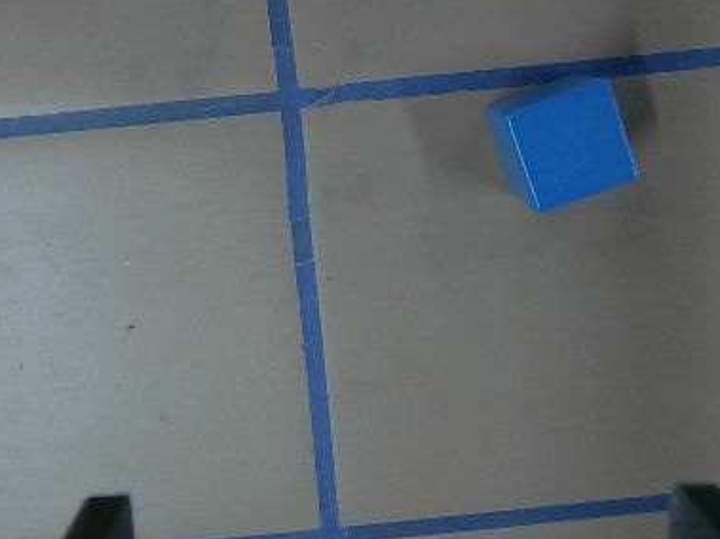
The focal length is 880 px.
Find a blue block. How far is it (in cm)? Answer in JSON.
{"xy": [561, 135], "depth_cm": 39.7}
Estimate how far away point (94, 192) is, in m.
0.446
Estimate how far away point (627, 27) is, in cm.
43.8
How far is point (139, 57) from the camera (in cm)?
43.6
